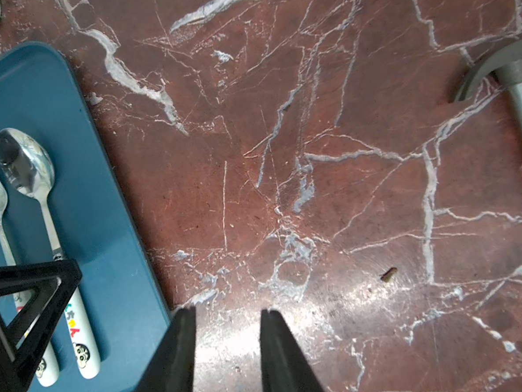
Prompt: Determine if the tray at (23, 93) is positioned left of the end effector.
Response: yes

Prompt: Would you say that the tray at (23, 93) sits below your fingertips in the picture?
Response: No.

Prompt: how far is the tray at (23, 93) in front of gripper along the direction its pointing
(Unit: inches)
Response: It's 6.9 inches.

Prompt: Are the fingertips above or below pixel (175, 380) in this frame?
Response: In the frame, the fingertips are above pixel (175, 380).

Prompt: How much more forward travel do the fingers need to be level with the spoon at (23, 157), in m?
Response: The spoon at (23, 157) is 0.133 metres ahead.

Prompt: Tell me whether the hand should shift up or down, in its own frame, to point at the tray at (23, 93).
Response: Move up.

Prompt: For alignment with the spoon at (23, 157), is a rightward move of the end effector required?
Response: no

